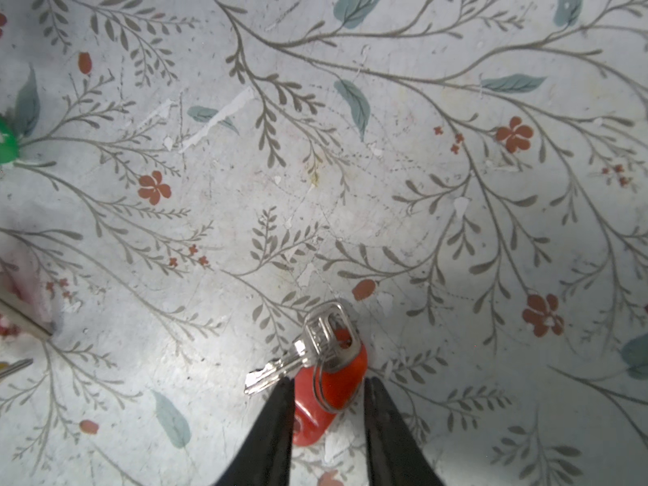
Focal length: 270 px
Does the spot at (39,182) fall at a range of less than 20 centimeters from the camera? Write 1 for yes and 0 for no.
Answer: 1
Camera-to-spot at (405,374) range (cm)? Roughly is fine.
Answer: 12 centimeters
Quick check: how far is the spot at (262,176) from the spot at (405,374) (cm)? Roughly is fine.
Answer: 10 centimeters
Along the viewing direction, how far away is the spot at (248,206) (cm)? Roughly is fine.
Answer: 12 centimeters
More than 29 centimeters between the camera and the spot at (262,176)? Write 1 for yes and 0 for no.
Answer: 0
